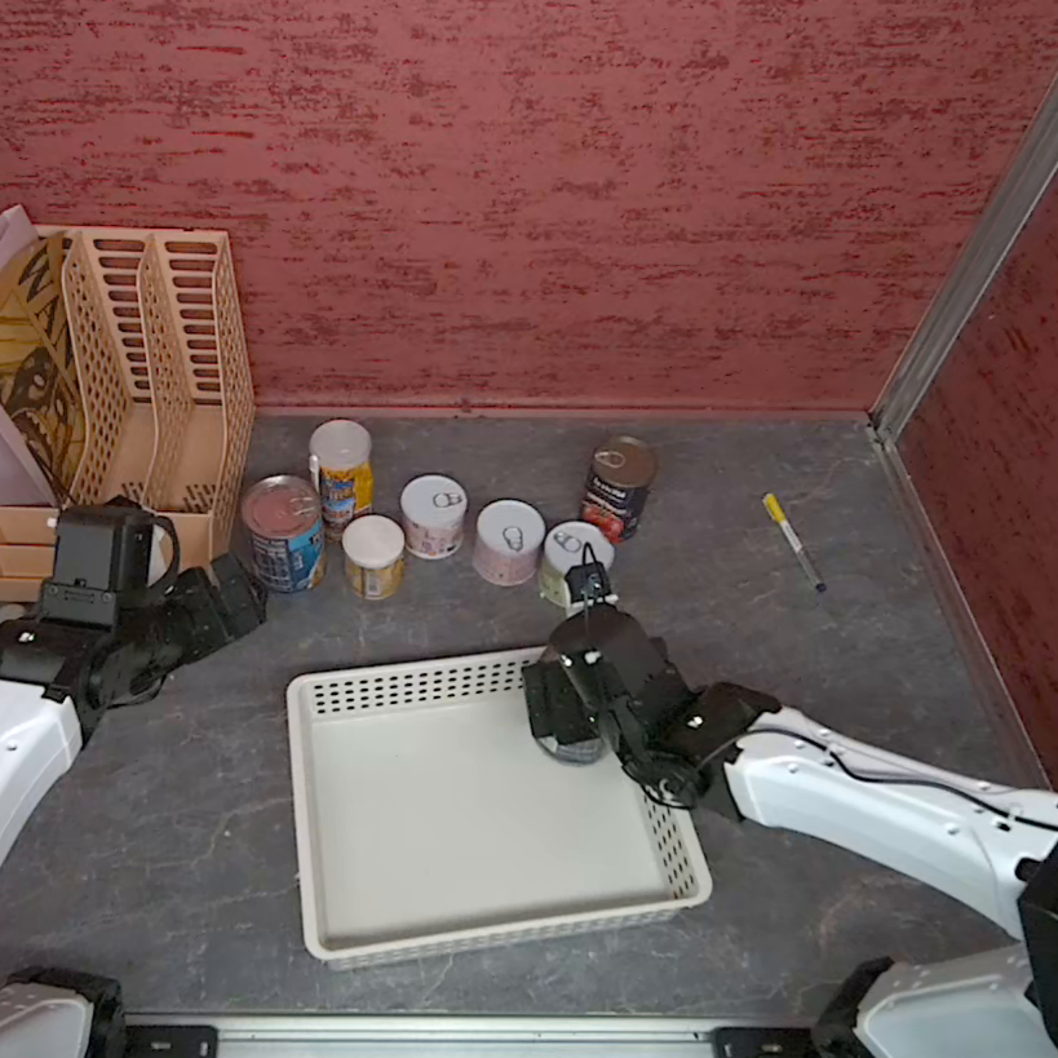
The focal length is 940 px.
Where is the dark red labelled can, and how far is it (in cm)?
(624, 465), 103.9 cm
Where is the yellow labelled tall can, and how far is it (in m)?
(340, 450), 1.008 m
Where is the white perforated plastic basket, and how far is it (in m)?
(433, 815), 0.901 m
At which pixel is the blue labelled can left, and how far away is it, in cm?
(282, 512), 98.8 cm
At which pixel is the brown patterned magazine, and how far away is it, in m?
(20, 341), 0.984 m
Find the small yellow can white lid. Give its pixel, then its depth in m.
(373, 545), 1.011 m
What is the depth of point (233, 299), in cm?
108.7
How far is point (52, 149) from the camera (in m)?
0.98
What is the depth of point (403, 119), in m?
0.94
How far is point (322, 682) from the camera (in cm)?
90.1
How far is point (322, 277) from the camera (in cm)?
110.2
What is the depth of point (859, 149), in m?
0.98
